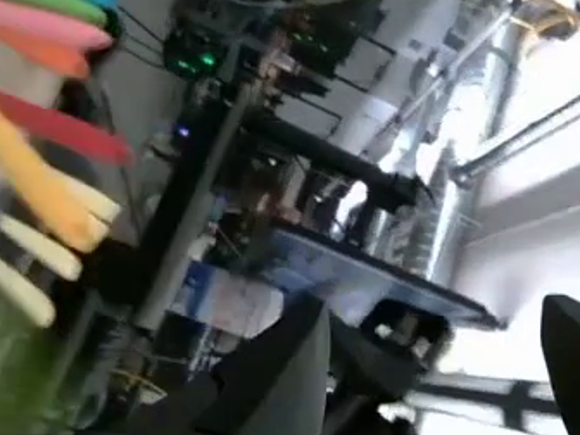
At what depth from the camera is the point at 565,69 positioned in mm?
3829

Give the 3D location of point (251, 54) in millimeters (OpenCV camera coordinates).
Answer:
(-310, -1384, 4852)

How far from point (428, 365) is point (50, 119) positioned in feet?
0.823

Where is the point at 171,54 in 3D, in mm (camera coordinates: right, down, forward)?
(-906, -1283, 4588)

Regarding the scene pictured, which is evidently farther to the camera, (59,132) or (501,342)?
(501,342)

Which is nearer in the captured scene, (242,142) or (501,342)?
(242,142)

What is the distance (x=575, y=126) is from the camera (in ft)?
11.970

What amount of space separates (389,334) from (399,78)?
16.152 feet

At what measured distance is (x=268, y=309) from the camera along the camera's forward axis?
3.624ft

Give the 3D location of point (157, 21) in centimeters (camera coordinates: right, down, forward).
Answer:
(-92.2, -140.2, 418.5)

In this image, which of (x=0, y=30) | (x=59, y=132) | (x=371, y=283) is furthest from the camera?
(x=371, y=283)

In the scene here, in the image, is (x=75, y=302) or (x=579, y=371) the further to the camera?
(x=75, y=302)

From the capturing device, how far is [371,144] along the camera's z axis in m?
5.285

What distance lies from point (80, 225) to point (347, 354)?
0.143 meters

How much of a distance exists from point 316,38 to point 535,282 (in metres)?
2.716

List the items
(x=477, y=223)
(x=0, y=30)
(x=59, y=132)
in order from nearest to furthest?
(x=0, y=30) < (x=59, y=132) < (x=477, y=223)

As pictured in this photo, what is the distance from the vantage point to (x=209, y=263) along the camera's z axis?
3.653 ft

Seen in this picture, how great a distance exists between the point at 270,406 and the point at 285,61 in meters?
4.987

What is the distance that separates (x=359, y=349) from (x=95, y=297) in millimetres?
704

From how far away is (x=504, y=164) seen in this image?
4.291m

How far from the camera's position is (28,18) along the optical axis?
28.3 centimetres

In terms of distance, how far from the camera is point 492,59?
482.2 centimetres

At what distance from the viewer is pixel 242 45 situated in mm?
4813
